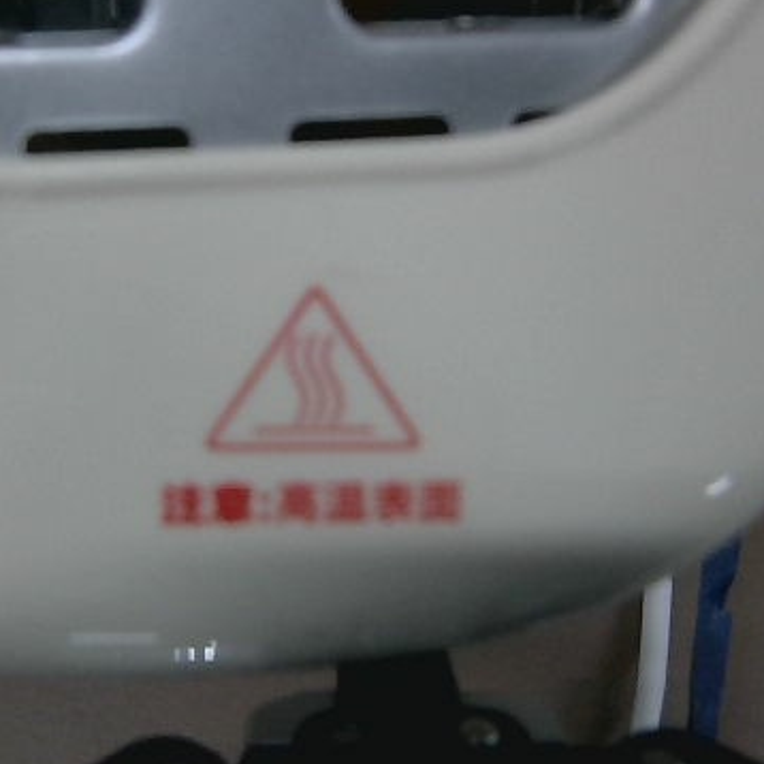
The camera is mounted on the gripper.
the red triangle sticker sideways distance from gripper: 0.01 m to the left.
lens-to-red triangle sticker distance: 0.10 m.
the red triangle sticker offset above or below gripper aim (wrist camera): 0.05 m up.
